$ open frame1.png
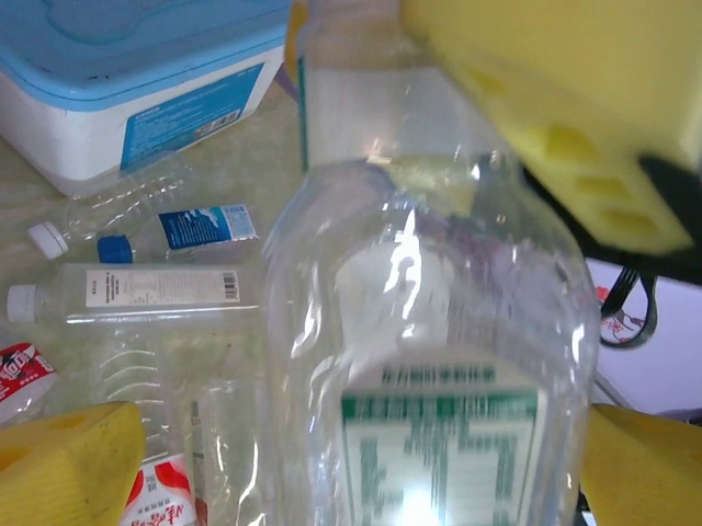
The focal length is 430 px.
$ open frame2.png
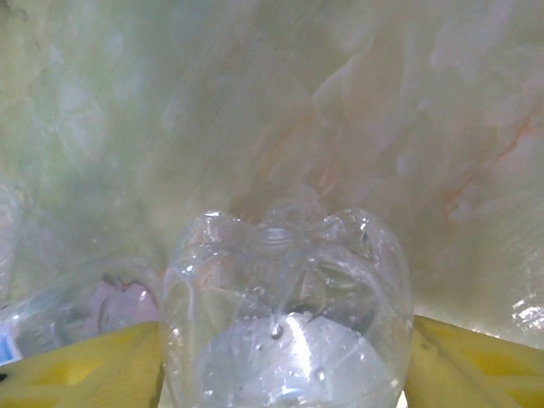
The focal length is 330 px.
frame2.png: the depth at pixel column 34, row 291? 19.1 centimetres
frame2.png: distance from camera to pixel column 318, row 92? 9.8 centimetres
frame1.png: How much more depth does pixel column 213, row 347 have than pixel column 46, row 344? 6.9 centimetres
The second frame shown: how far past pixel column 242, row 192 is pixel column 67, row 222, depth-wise 4.4 centimetres
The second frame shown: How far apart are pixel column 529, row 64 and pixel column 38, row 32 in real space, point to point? 17.3 centimetres
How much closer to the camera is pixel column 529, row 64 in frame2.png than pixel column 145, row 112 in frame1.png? 30.6 centimetres
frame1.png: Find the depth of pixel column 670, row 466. 6.5 centimetres
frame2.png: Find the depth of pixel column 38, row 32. 13.6 centimetres
